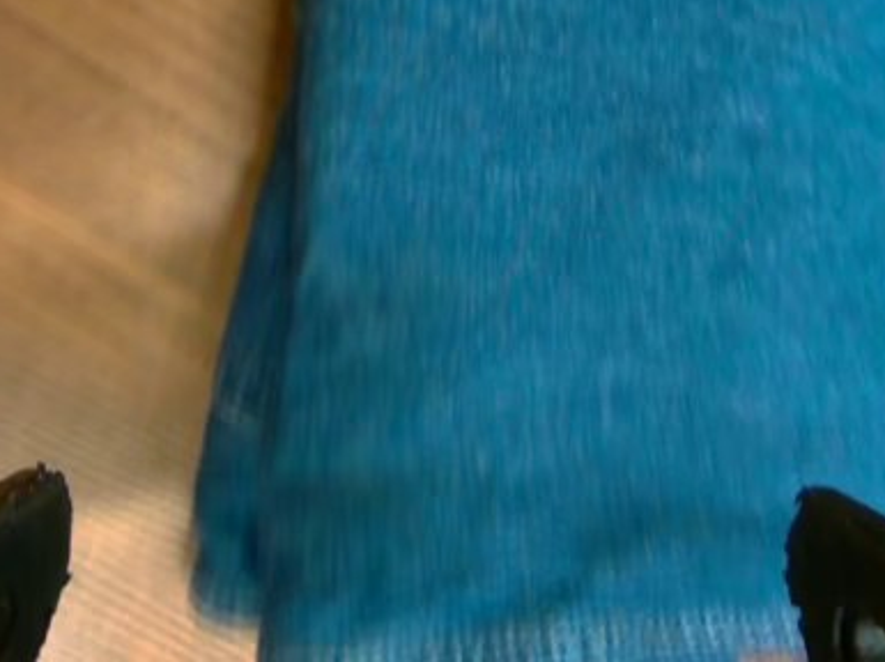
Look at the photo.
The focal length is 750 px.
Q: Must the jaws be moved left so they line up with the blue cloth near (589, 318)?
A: no
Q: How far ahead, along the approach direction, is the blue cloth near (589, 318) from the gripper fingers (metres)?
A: 0.093 m
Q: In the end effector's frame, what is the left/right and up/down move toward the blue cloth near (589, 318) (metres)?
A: 0.042 m right; 0.028 m down
